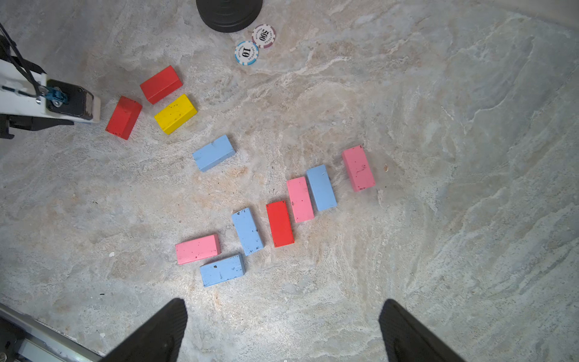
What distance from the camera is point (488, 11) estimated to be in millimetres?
329

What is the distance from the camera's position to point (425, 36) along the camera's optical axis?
1.085 ft

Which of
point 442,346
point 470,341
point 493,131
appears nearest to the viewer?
point 442,346

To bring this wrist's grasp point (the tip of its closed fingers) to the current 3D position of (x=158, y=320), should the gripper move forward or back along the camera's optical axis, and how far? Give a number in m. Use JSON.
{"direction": "back", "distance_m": 0.018}

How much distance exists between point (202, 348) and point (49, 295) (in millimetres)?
257

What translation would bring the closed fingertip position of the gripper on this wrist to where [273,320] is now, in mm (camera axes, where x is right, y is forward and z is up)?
(-12, 200, -125)

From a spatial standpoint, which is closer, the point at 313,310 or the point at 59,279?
the point at 313,310

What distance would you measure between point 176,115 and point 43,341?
0.376 meters

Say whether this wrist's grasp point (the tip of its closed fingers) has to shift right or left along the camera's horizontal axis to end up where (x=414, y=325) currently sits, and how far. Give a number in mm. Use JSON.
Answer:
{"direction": "right", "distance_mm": 48}

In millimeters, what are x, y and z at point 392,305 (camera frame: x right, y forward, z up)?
(47, 85, -45)

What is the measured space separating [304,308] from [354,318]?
0.237ft

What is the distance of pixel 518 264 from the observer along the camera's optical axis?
11.23 inches

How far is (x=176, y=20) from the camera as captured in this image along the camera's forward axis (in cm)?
36.2

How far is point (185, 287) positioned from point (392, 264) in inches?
12.17

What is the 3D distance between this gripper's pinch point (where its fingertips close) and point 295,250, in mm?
214

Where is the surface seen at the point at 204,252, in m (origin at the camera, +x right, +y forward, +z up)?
(-0.111, 0.298, -0.085)

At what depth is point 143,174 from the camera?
1.092 ft

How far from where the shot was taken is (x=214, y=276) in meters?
0.293

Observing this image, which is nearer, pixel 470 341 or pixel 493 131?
pixel 470 341

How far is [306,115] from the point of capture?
1.076 ft

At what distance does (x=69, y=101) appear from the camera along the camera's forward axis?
0.238 metres

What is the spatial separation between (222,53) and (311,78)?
0.158m

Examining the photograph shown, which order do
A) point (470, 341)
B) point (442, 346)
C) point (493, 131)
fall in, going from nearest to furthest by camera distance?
1. point (442, 346)
2. point (470, 341)
3. point (493, 131)

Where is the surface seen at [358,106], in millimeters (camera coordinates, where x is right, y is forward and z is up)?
(124, 325, 124)

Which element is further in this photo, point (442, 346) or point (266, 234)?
point (266, 234)

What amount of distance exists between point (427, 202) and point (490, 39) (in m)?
0.267

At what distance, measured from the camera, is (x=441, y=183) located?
30.4 cm
